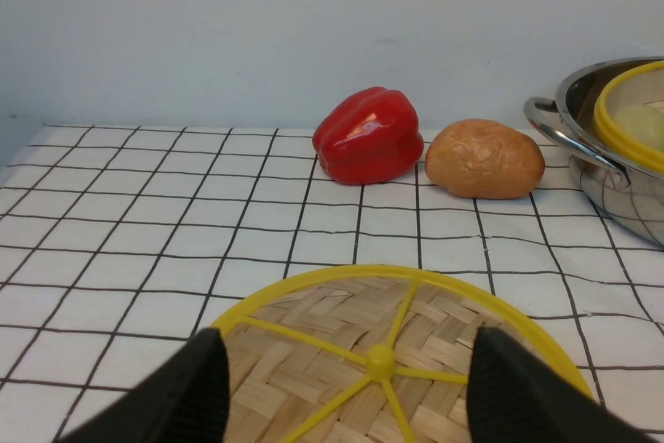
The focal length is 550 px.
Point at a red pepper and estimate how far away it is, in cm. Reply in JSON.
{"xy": [367, 142], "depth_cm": 45.5}
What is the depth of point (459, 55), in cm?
53.4
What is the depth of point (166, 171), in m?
0.506
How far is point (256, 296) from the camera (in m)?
0.360
